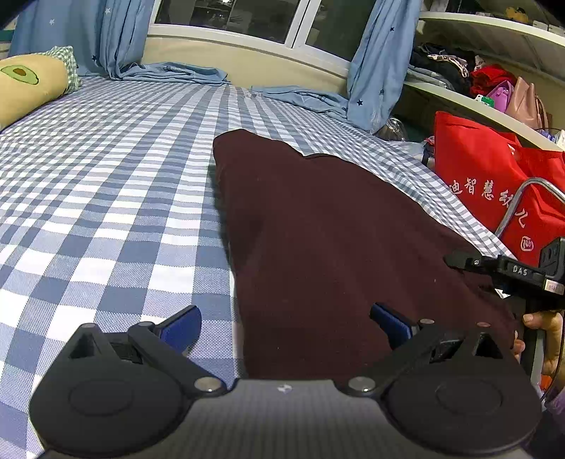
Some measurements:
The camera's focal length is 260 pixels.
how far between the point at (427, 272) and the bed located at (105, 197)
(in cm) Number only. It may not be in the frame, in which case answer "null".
33.5

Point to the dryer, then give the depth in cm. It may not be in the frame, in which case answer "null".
null

